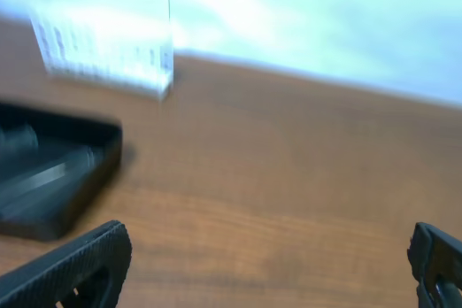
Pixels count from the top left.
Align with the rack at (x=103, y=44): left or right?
Left
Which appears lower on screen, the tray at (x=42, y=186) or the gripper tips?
The gripper tips
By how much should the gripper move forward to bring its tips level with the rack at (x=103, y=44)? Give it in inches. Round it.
14 inches
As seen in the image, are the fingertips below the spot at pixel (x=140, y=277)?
No
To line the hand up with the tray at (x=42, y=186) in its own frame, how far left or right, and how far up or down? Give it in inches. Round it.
9 inches to the left; 3 inches down
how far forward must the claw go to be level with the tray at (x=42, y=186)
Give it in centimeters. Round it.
15 centimeters
